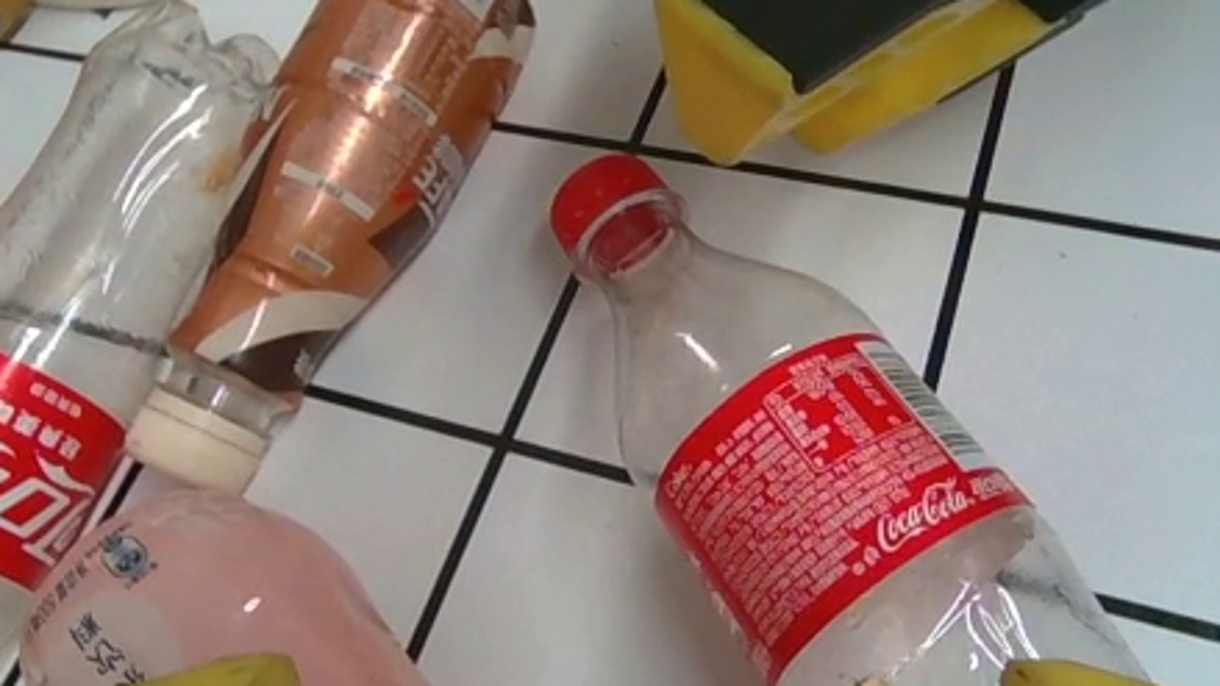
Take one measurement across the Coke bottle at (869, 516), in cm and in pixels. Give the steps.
Actual span ≈ 5.8 cm
Edges: (732, 624), (971, 437)
Apparent span = sqrt((971 - 732)^2 + (624 - 437)^2) = 303 px
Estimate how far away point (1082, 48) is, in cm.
31.8
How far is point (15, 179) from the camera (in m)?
0.37
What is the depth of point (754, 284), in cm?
23.7
